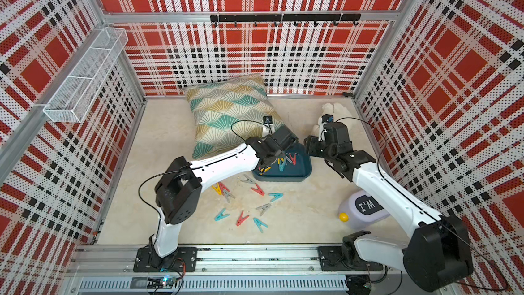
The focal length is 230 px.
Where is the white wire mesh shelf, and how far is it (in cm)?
(73, 99), 70.6 cm
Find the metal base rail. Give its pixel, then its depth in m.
(224, 271), 0.728 m
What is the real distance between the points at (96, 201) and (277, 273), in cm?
72.5
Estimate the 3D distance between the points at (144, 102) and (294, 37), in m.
0.849
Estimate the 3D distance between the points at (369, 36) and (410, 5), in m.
0.175
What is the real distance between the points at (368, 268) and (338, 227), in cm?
13.9
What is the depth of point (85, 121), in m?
0.834
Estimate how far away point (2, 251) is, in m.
0.539
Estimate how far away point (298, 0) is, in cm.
88.9
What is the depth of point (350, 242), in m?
0.661
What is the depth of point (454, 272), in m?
0.409
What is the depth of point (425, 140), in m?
0.822
